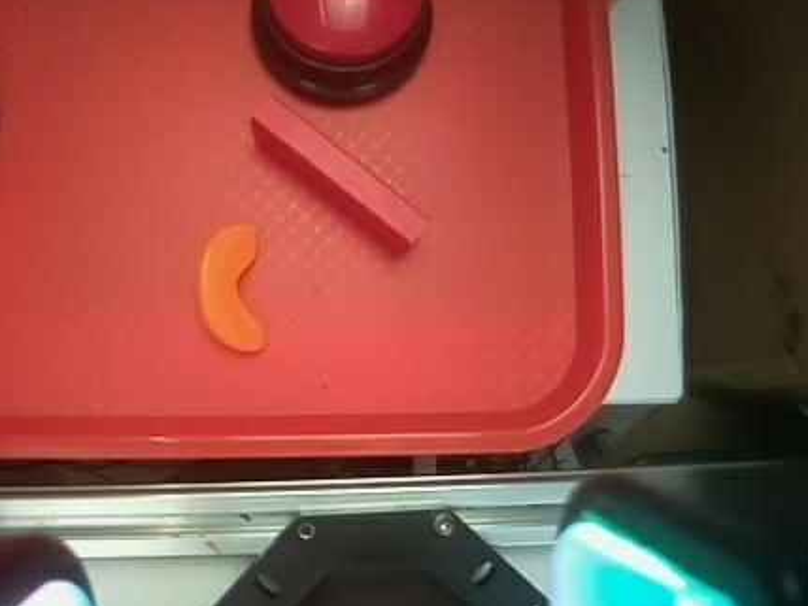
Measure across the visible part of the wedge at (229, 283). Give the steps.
True span ≈ 5.7 cm
Endpoints: (225, 229), (234, 350)
Span in pixels = √((234 - 225)² + (350 - 229)²) = 121 px
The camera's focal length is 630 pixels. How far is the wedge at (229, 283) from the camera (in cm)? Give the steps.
Distance from the camera = focal length × true span / span in pixels = 630 × 5.7 / 121 = 29.7 cm
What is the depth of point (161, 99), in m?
0.303
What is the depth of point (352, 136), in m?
0.306
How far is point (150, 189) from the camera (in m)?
0.302
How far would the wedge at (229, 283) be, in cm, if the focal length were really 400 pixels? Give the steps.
Distance from the camera = focal length × true span / span in pixels = 400 × 5.7 / 121 = 18.8 cm
